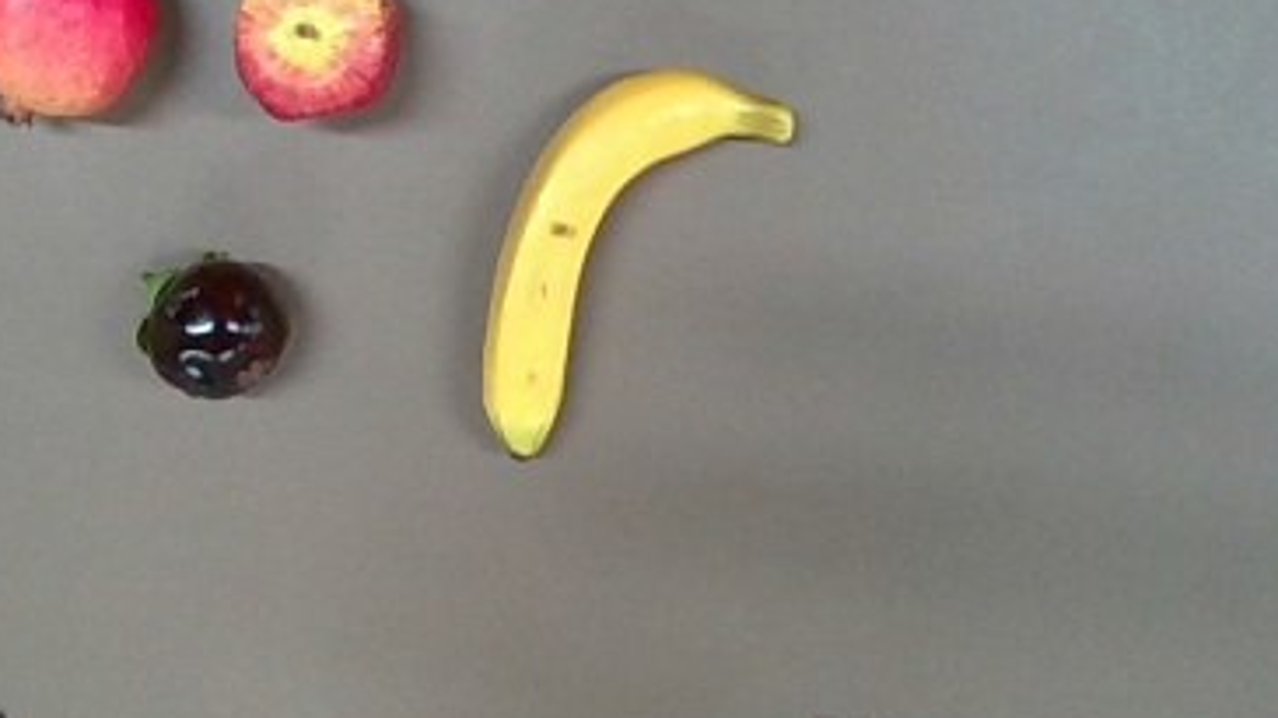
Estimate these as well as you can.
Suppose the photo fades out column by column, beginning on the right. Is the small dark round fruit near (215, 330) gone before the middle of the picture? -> No
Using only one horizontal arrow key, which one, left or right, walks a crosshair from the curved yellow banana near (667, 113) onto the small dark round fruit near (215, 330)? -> Left
